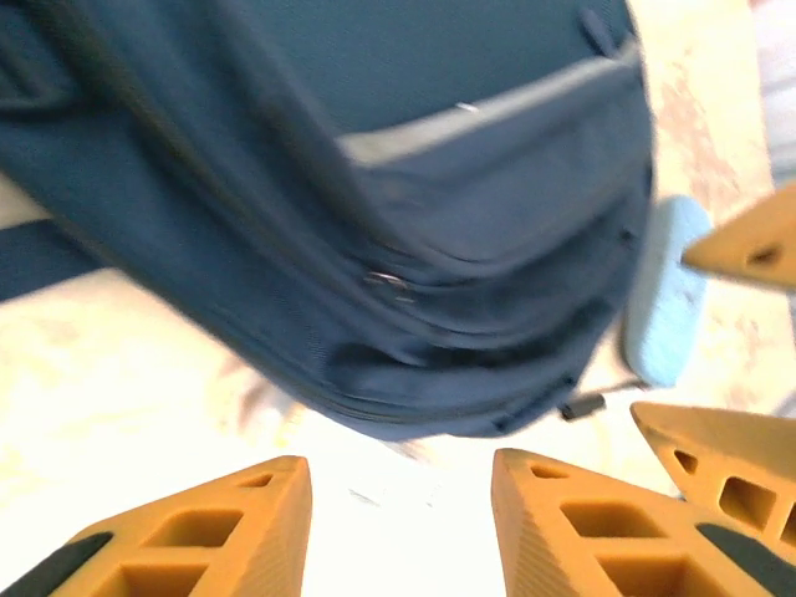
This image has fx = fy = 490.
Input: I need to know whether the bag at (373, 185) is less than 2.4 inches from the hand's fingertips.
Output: No.
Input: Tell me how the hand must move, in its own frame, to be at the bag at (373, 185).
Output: 0.3 inches to the left; 1.5 inches up; 2.9 inches forward.
